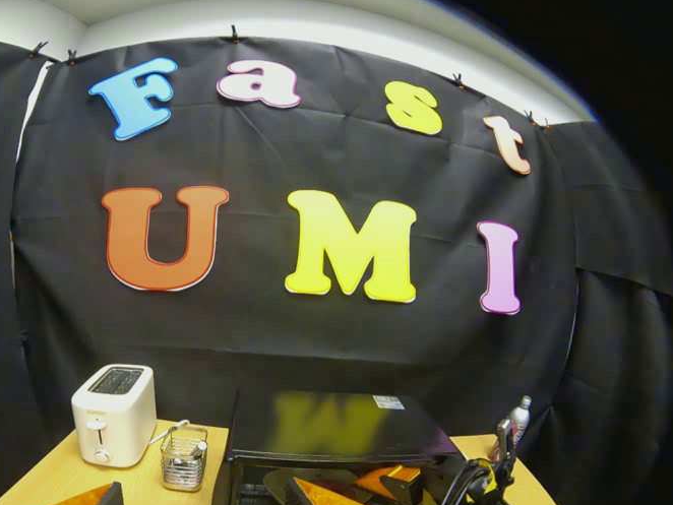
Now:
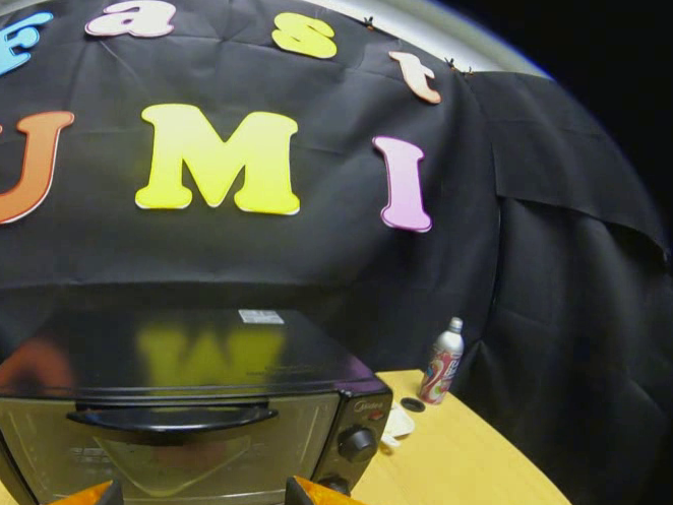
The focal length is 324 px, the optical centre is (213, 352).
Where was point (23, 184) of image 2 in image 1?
[188, 257]
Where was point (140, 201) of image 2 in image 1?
[289, 286]
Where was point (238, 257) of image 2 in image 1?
[365, 338]
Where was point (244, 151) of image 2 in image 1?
[373, 242]
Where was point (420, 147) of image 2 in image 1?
[515, 229]
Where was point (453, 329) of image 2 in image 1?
[523, 406]
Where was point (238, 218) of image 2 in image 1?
[366, 304]
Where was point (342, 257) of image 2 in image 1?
[445, 338]
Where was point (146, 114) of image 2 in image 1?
[292, 199]
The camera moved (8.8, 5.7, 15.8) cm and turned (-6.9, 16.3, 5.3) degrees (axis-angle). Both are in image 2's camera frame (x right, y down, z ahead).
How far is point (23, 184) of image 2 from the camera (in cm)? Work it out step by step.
Same point in image 1: (188, 257)
Lens distortion: too large to triangulate
Depth by eye: about 46.1 cm
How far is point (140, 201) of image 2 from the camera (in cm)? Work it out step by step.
Same point in image 1: (289, 286)
Lens distortion: too large to triangulate
Depth by eye: about 52.8 cm
